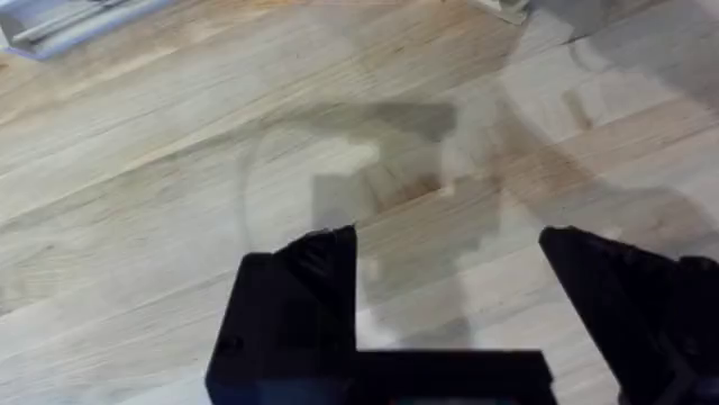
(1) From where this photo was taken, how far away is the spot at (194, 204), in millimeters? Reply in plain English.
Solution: Seen from the camera, the spot at (194, 204) lies at a depth of 433 mm.
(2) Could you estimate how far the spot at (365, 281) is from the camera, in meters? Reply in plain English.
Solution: The camera is separated from the spot at (365, 281) by 0.439 m.
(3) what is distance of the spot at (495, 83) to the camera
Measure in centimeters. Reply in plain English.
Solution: The camera sees the spot at (495, 83) at a depth of 41.5 cm.
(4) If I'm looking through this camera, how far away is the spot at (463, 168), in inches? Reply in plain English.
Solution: The camera sees the spot at (463, 168) at a depth of 16.7 in.
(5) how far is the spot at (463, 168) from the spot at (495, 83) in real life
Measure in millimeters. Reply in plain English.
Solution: The straight-line distance between the spot at (495, 83) and the spot at (463, 168) is 90 mm.
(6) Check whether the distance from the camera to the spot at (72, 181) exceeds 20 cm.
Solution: yes
